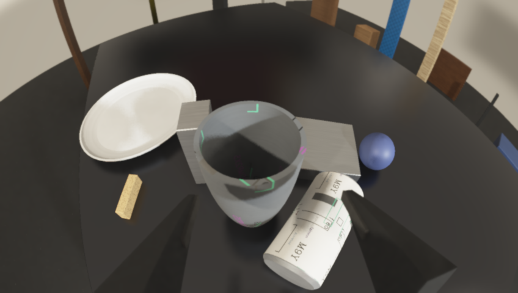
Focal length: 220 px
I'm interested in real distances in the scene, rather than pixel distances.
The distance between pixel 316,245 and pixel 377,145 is 17.4 centimetres.
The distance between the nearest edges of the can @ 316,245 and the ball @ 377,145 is 6.9 centimetres.
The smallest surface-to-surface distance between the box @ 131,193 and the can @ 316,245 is 18.3 centimetres.
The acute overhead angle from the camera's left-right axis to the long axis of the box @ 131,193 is 88 deg.
